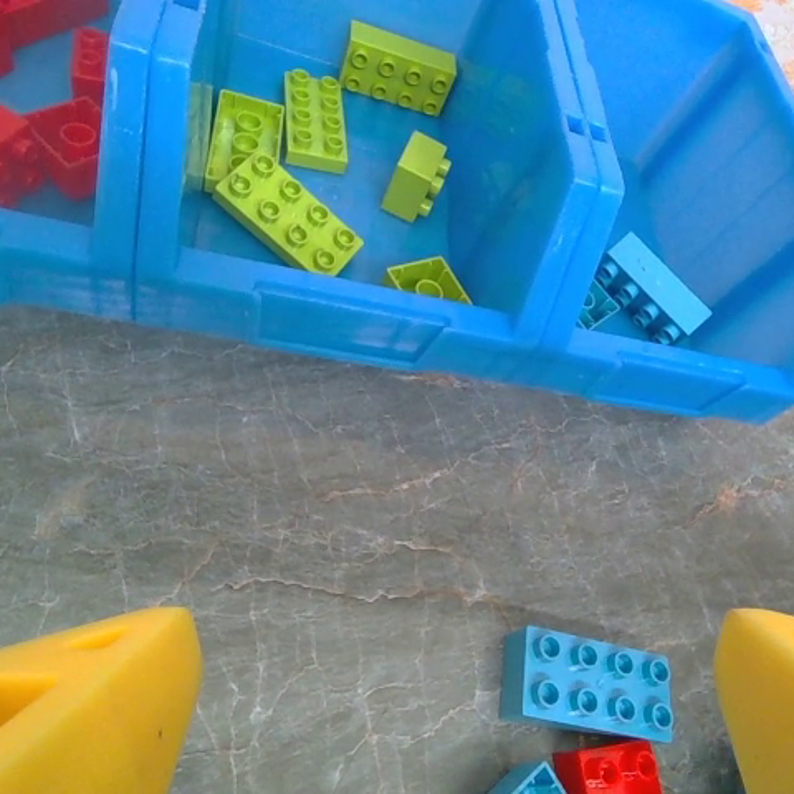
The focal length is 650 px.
Query: Plotting raw top-origin pixel (x, y) centers on a standard y-up chart, which point sits nearer the chart's top, the red lego located at (624,768) or the light blue brick located at (667,310)?
A. the light blue brick
B. the red lego
Result: B
Query: With equal real widths, which would appear narrower in the image: the light blue brick located at (667,310) or the red lego located at (624,768)?
A. the light blue brick
B. the red lego
Result: A
Query: Suppose a person claims the red lego located at (624,768) is closer to the lens than the light blue brick located at (667,310). Is that person right or wrong?
A. wrong
B. right
Result: B
